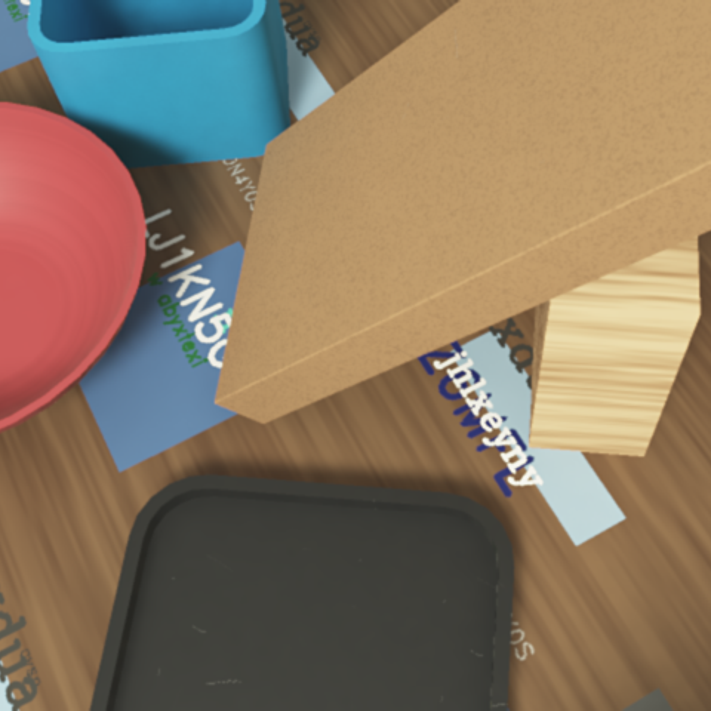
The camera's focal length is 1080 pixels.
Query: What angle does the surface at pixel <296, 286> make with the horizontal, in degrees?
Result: 46 degrees.
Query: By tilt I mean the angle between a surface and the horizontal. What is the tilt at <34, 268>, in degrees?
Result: 0 degrees.
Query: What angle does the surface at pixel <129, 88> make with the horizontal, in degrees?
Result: 90 degrees.
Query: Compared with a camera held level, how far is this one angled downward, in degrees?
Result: 61 degrees.
